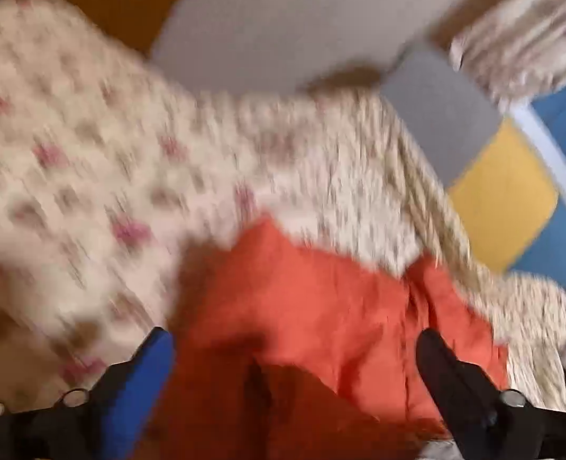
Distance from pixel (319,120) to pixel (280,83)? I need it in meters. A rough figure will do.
approx. 0.72 m

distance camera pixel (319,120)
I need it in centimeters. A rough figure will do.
approx. 65 cm

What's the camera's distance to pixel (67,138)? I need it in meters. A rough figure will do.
approx. 0.23 m

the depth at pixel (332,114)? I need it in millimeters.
approx. 713 mm

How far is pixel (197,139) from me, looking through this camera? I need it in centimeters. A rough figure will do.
approx. 33 cm

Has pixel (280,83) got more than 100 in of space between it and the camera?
no

